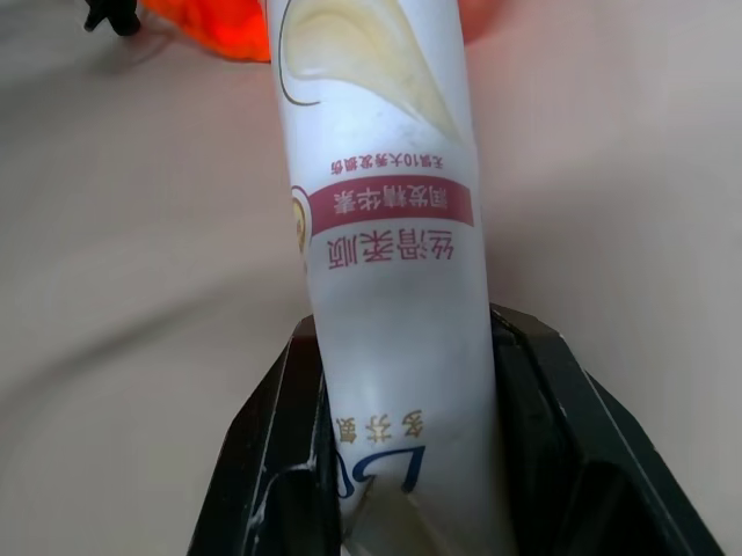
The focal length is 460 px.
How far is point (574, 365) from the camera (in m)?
0.066
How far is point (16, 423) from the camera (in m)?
0.098
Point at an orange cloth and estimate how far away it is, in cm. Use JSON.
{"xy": [220, 28], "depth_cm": 15.4}
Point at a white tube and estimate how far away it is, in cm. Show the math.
Location: (372, 70)
Edge pixels: (310, 287), (484, 265)
Size in the image = √((484 - 310)² + (287 - 265)²) = 175 px
True size ≈ 2.6 cm
Depth = focal length · true size / size in the image = 460 · 2.6 / 175 = 6.8 cm
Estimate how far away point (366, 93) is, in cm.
6.4
